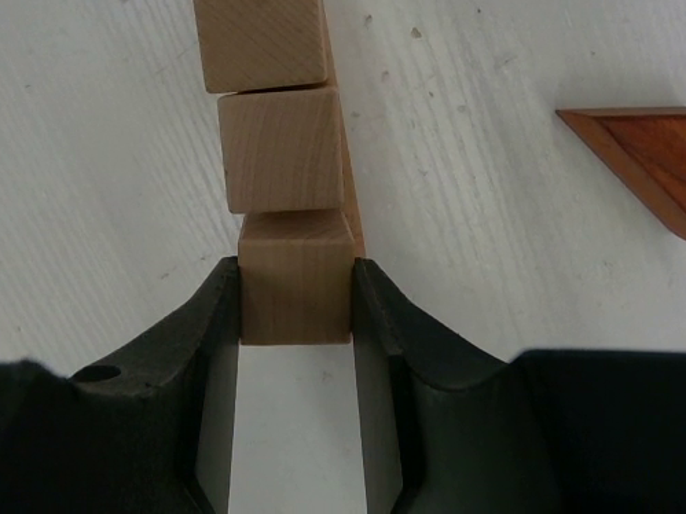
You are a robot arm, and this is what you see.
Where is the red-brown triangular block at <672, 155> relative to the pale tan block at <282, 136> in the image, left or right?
Right.
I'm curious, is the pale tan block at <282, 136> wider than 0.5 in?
Yep.
